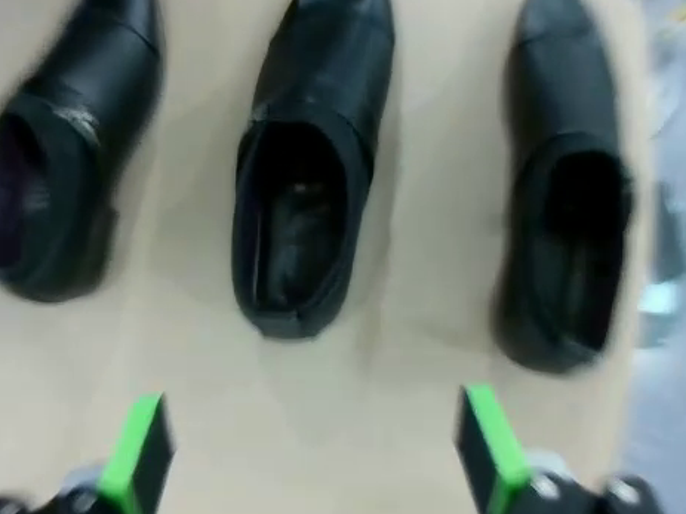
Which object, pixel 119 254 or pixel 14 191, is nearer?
pixel 14 191

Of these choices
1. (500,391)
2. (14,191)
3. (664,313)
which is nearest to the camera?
(14,191)

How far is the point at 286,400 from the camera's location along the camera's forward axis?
0.361 m

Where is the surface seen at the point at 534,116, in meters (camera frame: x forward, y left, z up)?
(0.299, -0.115, 0.083)

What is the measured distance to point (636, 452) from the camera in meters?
1.191

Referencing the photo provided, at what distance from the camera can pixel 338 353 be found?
1.181 ft

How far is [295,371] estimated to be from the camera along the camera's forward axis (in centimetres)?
36.2

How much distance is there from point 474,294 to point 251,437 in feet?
0.607

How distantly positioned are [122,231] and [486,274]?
0.863 feet

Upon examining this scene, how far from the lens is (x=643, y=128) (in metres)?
0.351

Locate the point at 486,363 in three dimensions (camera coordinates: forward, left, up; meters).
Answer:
(0.353, -0.099, -0.073)

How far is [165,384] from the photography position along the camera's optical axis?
1.204 ft

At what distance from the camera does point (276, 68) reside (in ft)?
1.048

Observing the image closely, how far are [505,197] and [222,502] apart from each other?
29.9 cm

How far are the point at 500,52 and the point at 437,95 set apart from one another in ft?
0.196

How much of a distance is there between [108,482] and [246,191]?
8.35 inches

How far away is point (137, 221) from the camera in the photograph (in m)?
0.373

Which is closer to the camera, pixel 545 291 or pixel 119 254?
pixel 545 291

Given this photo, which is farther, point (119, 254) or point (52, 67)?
point (119, 254)

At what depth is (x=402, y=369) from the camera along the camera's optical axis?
0.357 metres

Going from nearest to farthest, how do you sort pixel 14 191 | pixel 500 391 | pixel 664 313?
pixel 14 191, pixel 500 391, pixel 664 313

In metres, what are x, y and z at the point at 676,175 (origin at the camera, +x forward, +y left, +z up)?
(1.222, -0.888, 0.210)

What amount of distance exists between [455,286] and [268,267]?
0.411 feet
